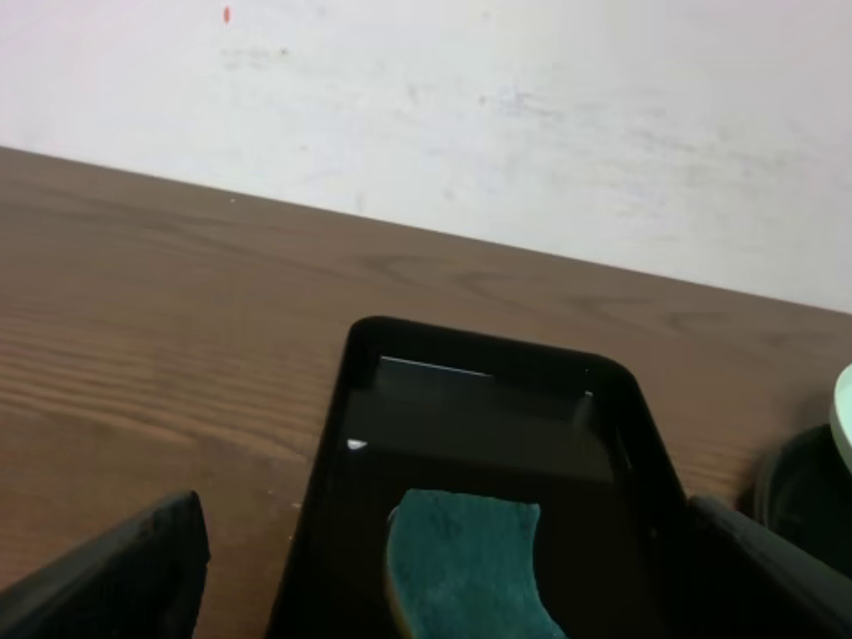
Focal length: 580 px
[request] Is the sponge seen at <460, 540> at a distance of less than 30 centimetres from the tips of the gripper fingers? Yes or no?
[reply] yes
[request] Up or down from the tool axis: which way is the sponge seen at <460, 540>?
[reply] down
